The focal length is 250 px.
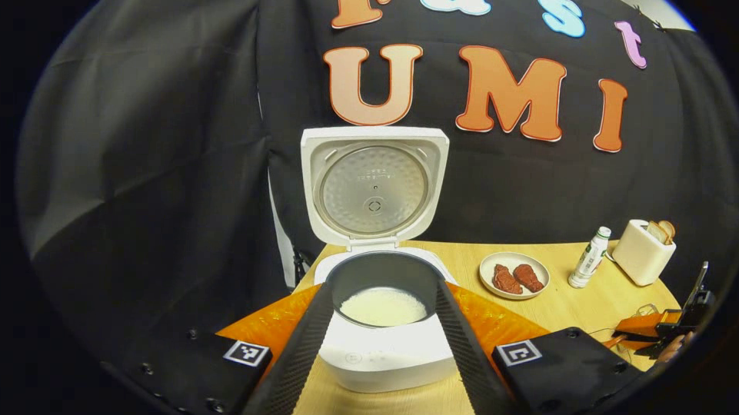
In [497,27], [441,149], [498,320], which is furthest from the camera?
[497,27]

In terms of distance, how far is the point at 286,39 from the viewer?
694 millimetres

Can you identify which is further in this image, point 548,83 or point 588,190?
point 588,190

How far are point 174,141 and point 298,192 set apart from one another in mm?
587

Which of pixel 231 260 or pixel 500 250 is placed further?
pixel 231 260

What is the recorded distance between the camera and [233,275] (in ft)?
2.588

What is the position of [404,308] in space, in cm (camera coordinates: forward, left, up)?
(45.0, -6.6, -23.0)

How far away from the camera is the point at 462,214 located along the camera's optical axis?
78.7 centimetres

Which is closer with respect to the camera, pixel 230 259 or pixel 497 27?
pixel 497 27

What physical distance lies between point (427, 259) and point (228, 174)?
0.701 m

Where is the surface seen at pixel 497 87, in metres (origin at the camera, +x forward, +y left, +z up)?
(0.568, -0.374, 0.395)

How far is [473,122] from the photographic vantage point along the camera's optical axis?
0.644 m

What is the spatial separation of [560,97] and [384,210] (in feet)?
2.189

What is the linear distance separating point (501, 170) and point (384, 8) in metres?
0.730

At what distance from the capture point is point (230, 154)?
732 mm

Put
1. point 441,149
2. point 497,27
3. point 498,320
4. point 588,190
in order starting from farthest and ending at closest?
1. point 588,190
2. point 497,27
3. point 441,149
4. point 498,320

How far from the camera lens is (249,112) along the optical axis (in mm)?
787

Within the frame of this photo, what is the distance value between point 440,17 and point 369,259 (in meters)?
0.807

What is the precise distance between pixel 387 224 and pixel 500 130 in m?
0.486

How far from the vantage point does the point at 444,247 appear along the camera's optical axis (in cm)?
73.4

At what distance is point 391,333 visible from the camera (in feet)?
0.840

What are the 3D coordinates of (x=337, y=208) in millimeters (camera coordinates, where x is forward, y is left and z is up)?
(436, 56, -3)

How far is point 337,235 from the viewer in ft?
1.532
